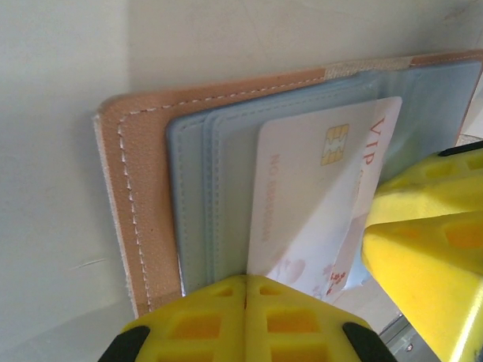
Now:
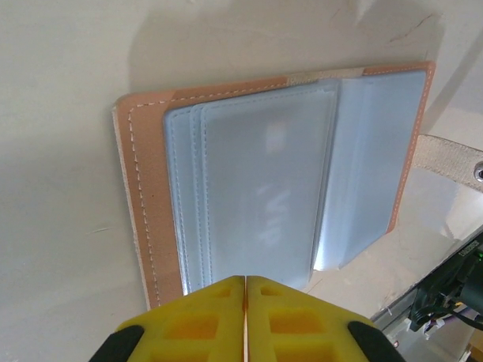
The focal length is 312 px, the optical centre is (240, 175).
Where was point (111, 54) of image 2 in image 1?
[91, 37]
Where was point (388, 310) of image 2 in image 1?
hidden
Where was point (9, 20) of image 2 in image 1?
out of view
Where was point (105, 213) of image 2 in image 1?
[89, 252]
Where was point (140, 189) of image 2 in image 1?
[135, 224]
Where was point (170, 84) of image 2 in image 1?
[176, 81]
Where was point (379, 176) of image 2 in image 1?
hidden
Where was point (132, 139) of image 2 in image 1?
[123, 159]
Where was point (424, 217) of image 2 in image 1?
hidden
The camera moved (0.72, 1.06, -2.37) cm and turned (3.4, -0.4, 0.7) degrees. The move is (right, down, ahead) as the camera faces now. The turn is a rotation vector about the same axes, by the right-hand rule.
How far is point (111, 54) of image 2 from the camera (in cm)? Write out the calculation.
Match in image 1: (91, 37)
Lens distortion: small
Corrected for the turn = (91, 37) rotated by (-3.4, 0.4, -0.7) degrees = (96, 61)
Disparity in x = 96 - 111 = -15 px
Pixels from centre = 96 - 240 = -144 px
Depth = (focal length · move right - pixels from centre · move ahead) / disparity = (312 · 0.72 - (-144) · (-2.37)) / (-15) = (224.64 - 341.28) / (-15) = -116.64 / (-15) = 7.8 cm
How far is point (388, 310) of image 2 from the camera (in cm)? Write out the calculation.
Match in image 1: hidden, so can't triangulate
Depth ≈ 28.0 cm
